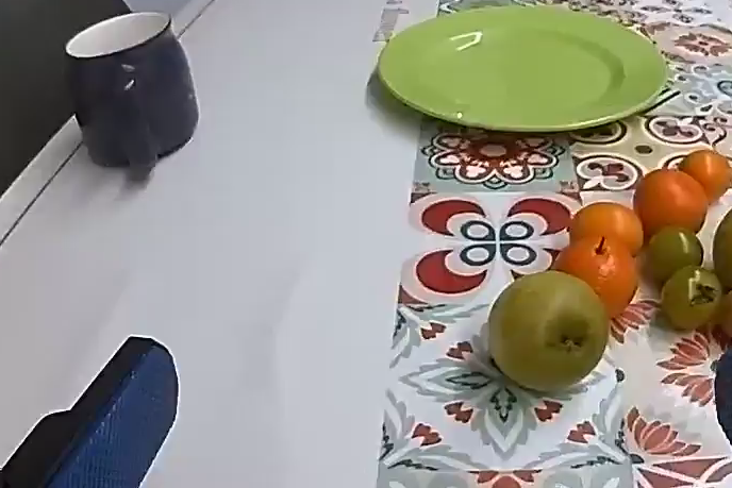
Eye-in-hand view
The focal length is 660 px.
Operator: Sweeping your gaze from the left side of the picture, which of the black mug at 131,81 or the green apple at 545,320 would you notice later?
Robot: The green apple.
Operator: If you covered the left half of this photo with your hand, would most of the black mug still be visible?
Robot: No.
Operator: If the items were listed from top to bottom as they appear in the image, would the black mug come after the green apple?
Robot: No.
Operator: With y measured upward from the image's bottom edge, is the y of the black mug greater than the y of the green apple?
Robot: Yes.
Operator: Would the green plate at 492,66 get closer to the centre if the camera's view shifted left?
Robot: No.
